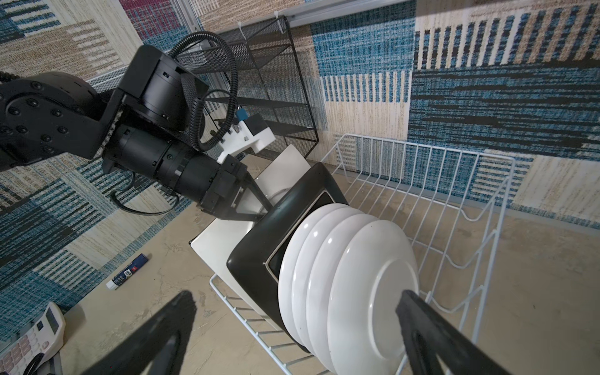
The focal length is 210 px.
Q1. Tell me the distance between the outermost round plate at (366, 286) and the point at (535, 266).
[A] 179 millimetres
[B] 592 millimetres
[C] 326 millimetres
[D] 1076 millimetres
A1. C

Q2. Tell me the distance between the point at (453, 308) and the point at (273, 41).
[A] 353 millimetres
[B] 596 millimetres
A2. B

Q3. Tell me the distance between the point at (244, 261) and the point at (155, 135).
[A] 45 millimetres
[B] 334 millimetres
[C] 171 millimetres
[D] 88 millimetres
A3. C

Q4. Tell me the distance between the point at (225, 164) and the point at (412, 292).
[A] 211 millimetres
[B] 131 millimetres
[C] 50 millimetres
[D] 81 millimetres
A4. A

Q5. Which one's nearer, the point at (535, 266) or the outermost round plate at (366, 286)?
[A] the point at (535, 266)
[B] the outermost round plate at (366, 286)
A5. B

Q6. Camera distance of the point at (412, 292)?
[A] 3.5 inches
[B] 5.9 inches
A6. A

